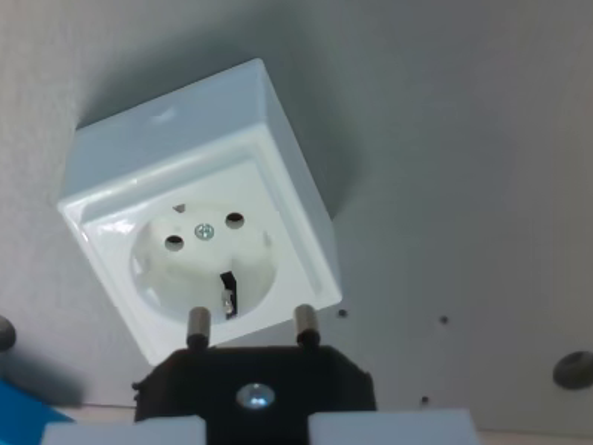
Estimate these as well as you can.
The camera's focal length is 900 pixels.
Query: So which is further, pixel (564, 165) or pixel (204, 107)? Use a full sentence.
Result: Of pixel (564, 165) and pixel (204, 107), the one with the larger depth is pixel (564, 165).
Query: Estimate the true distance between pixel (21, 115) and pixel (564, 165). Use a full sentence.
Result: The actual distance between pixel (21, 115) and pixel (564, 165) is close to 6.5 inches.
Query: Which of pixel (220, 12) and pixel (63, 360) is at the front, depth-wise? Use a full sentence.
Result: Between pixel (220, 12) and pixel (63, 360), the one that comes first in depth is pixel (220, 12).
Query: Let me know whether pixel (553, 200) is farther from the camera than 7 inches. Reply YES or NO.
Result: YES
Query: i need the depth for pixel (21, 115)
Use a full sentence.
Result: Measured from the camera, pixel (21, 115) is 10.8 inches away.
